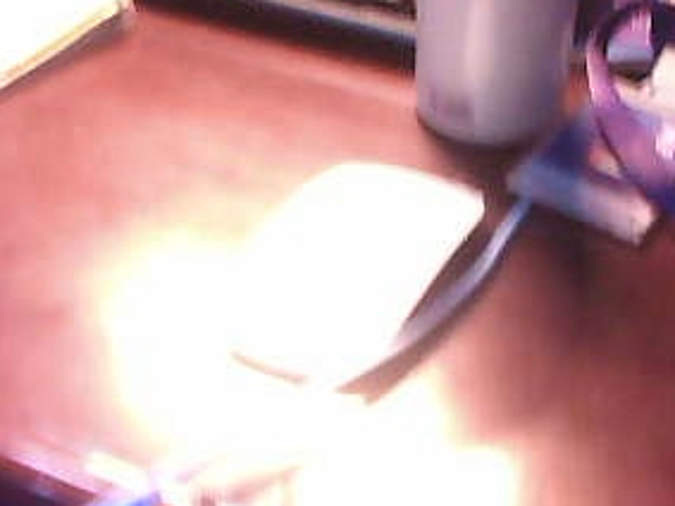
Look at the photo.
depth from camera for pixel (134, 187)
423 mm.
Camera distance of pixel (320, 344)?
333 mm.
Depth estimate for pixel (669, 361), please.
335 mm.
If you measured straight from pixel (669, 361) to pixel (53, 158) with a ruler, what would you get?
247 mm.
Quick sanity check: pixel (246, 311) more than 160 mm out from the camera?
Yes.
Find the distance between pixel (22, 94) and the camera.
480 mm.
